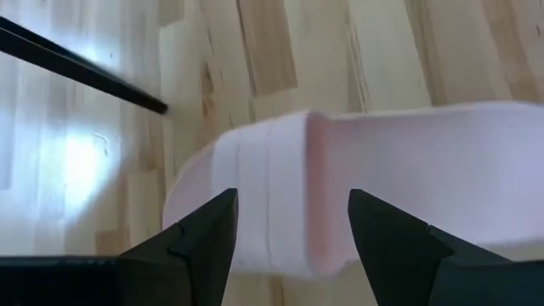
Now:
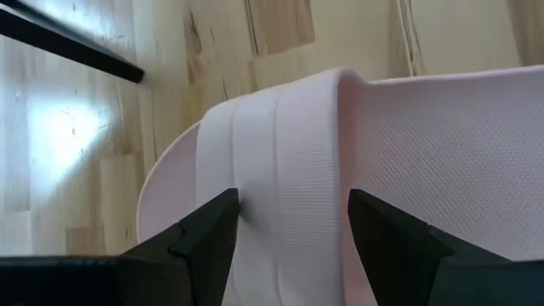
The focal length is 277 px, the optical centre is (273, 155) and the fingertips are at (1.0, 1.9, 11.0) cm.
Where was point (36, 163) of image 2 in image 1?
[71, 178]
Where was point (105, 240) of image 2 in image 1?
[130, 240]
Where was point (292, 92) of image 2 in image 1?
[280, 124]
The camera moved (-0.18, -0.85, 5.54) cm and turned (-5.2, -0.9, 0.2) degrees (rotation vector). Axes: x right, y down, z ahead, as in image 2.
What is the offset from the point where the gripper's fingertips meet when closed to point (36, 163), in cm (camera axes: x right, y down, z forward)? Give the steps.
Same point in image 1: (71, 178)
Lens distortion: small
Corrected for the turn = (71, 178) rotated by (5.2, 0.9, -0.2) degrees = (78, 153)
Parallax in x = 78 - 36 = 42 px
Pixels from centre = 78 - 273 = -195 px
Depth = (focal length · move right - pixels from centre · move ahead) / parallax = (277 · (-0.18) - (-195) · 5.54) / 42 = (-49.86 - (-1080.3)) / 42 = 1030.44 / 42 = 24.5 cm
Right of the camera ≈ -21.4 cm
Down from the camera ≈ 0.7 cm
From the fingertips = (right, down, depth) - fingertips = (-21.4, 0.7, 24.5) - (1.0, 1.9, 11.0) = (-22.4, -1.2, 13.5) cm
Between the fingers? no
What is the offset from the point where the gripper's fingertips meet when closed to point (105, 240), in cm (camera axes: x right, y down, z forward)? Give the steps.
Same point in image 1: (130, 240)
Lens distortion: small
Corrected for the turn = (130, 240) rotated by (5.2, 0.9, -0.2) degrees = (139, 213)
Parallax in x = 139 - 105 = 34 px
Pixels from centre = 139 - 273 = -134 px
Depth = (focal length · move right - pixels from centre · move ahead) / parallax = (277 · (-0.18) - (-134) · 5.54) / 34 = (-49.86 - (-742.36)) / 34 = 692.5 / 34 = 20.4 cm
Right of the camera ≈ -12.6 cm
Down from the camera ≈ 6.4 cm
From the fingertips = (right, down, depth) - fingertips = (-12.6, 6.4, 20.4) - (1.0, 1.9, 11.0) = (-13.6, 4.5, 9.4) cm
Between the fingers? no
